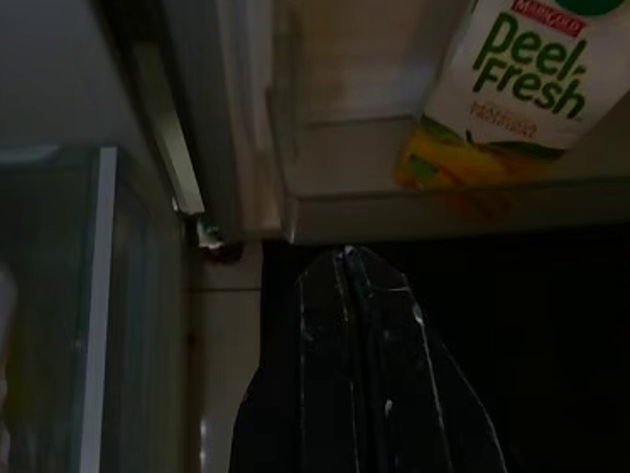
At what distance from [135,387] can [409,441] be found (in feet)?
1.476

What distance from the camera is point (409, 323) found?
0.085 metres

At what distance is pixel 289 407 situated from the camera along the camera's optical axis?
7.9 cm

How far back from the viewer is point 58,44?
1.066 ft

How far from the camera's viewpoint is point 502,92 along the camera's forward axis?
0.290 metres

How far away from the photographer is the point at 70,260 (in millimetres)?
418

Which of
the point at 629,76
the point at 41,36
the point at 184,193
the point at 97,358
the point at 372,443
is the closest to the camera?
the point at 372,443

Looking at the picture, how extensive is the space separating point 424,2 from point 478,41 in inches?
3.79

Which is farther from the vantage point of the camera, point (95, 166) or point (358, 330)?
point (95, 166)

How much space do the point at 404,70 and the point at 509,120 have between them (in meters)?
0.125

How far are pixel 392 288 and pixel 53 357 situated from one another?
0.357 meters

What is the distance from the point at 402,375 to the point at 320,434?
0.012 meters

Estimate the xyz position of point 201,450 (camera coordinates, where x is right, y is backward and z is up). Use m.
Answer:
(-0.112, -0.687, -0.210)

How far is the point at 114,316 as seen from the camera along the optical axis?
0.425 metres

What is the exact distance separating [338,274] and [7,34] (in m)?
0.281

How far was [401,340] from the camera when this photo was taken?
0.270 feet

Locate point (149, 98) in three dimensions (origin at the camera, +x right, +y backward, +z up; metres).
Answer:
(-0.096, -0.391, 0.080)

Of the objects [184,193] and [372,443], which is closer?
[372,443]

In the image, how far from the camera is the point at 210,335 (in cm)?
71.8

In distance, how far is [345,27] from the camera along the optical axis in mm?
380

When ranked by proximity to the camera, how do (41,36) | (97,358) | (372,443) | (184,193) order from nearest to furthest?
(372,443), (41,36), (97,358), (184,193)

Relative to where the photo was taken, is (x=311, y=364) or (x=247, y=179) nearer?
(x=311, y=364)

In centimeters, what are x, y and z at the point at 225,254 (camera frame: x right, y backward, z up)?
(-9.5, -72.5, -1.9)
